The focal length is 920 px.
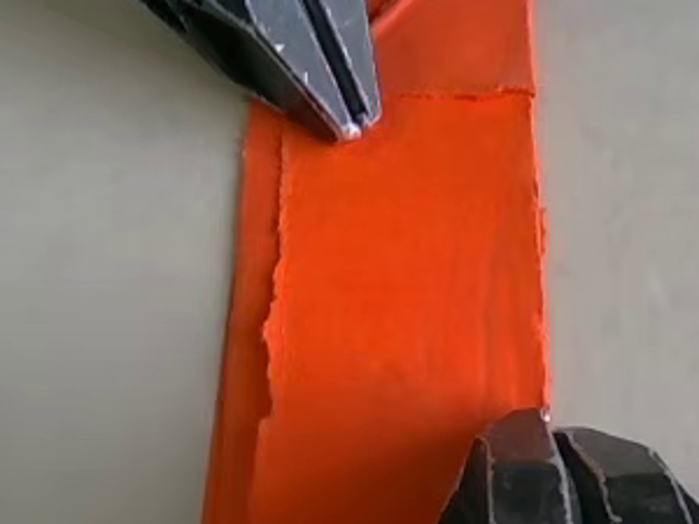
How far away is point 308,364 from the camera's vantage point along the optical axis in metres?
0.111

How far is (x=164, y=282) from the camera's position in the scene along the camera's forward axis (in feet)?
0.401

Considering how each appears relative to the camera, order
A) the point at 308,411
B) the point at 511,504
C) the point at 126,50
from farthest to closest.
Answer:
the point at 126,50, the point at 308,411, the point at 511,504

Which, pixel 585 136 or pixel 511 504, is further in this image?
pixel 585 136

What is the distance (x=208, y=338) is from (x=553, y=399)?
4.4 cm

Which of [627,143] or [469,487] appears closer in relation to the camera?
[469,487]

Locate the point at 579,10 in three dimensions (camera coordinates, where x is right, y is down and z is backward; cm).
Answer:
(3.3, -3.6, -12.8)

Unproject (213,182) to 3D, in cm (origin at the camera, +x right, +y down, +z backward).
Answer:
(-1.8, -1.0, -12.8)

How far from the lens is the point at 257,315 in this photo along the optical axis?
4.59 inches

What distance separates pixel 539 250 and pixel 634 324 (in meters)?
0.015

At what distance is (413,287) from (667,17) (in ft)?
0.176

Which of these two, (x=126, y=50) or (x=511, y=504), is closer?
(x=511, y=504)

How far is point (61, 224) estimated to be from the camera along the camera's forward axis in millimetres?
128

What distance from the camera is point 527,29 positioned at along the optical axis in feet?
0.419

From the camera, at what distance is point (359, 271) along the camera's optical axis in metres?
0.116

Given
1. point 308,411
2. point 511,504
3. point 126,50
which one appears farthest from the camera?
point 126,50

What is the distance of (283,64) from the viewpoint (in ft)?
0.382

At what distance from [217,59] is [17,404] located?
0.051 metres

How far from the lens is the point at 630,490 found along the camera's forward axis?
0.239ft

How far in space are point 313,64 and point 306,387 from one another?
0.131 ft

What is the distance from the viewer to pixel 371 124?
0.124 m

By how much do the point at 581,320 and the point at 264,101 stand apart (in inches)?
2.05

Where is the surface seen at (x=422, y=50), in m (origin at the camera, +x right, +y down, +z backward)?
(0.010, -0.029, -0.129)
